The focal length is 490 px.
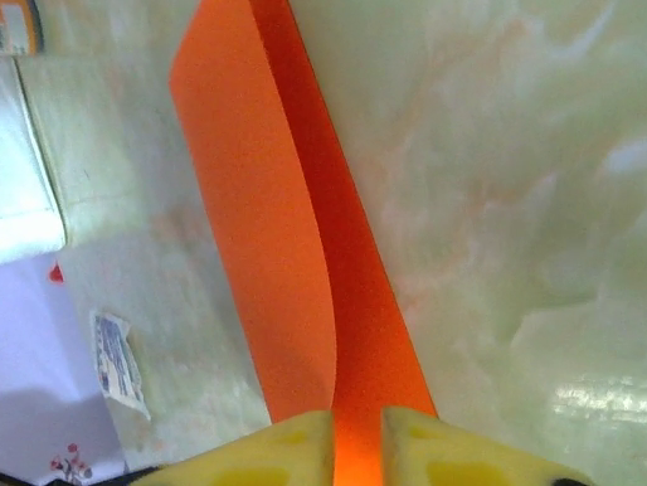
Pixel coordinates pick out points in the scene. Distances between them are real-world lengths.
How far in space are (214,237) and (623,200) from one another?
191 millimetres

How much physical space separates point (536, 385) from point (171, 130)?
0.21 metres

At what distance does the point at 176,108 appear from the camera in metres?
0.23

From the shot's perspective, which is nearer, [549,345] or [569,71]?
[569,71]

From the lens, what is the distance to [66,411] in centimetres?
72.3

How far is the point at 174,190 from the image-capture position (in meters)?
0.27

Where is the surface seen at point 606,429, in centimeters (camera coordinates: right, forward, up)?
(6.4, 10.8, -4.3)

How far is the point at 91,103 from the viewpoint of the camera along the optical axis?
1.153ft

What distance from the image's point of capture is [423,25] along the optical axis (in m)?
0.12

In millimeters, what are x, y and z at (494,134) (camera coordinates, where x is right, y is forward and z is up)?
(39, 110, 25)

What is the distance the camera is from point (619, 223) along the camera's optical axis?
94 millimetres

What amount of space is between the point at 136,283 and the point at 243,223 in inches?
8.45

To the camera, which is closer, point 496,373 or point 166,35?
point 496,373

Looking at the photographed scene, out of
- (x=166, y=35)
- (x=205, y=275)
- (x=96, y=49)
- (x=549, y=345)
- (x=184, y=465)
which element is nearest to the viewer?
(x=184, y=465)

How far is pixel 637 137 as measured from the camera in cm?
8.7

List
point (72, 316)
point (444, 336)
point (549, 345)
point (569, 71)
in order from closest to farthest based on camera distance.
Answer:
1. point (569, 71)
2. point (549, 345)
3. point (444, 336)
4. point (72, 316)

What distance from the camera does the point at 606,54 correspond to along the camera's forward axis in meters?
0.09

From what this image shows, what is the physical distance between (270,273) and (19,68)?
47.1 cm

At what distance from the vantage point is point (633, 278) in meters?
0.09

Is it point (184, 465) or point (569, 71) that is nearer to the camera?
point (184, 465)

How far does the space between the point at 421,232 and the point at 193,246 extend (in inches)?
6.60

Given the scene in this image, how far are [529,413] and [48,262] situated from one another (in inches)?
30.10

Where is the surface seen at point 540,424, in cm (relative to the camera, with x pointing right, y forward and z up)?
(5.5, 12.2, -4.6)
